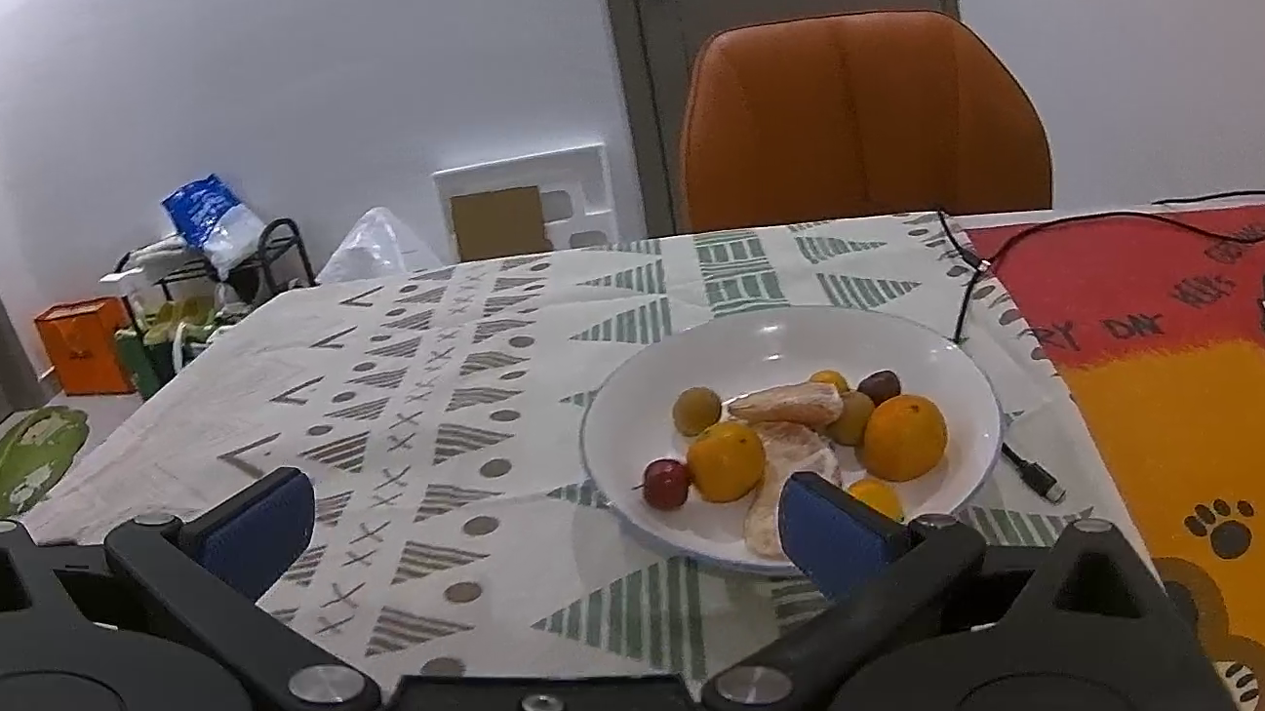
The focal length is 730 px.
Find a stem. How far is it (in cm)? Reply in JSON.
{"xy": [646, 486], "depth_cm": 32.5}
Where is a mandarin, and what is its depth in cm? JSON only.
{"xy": [728, 459], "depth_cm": 31.8}
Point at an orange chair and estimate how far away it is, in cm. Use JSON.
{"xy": [864, 116], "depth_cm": 82.1}
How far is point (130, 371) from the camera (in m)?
2.188
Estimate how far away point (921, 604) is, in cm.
6.7
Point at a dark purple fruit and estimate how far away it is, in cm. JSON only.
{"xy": [879, 386], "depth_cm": 34.6}
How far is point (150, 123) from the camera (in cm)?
200.6
